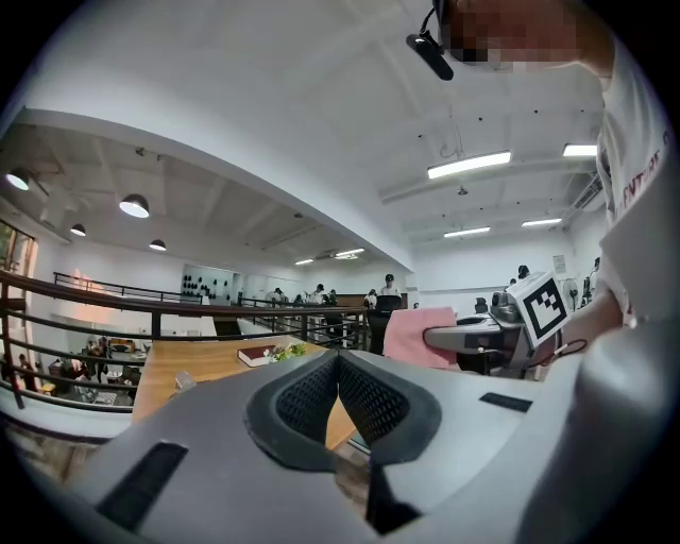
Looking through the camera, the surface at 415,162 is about 7.8 feet away.
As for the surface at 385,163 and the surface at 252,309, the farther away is the surface at 385,163.
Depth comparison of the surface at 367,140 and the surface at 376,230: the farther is the surface at 376,230.
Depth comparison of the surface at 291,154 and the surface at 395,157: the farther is the surface at 395,157.
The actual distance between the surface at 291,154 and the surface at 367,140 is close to 4.5 feet.
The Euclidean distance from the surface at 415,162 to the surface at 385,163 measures 1.9 feet.
